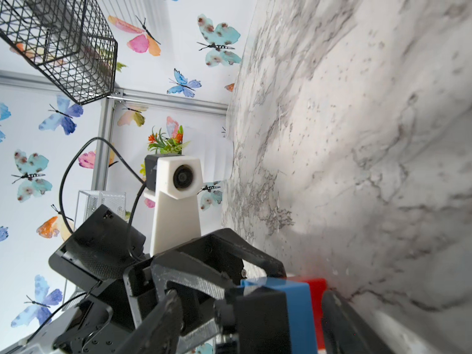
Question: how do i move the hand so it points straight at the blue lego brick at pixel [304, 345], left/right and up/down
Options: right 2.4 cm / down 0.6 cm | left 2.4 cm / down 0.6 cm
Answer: right 2.4 cm / down 0.6 cm

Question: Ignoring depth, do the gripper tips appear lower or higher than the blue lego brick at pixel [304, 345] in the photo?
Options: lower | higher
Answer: higher

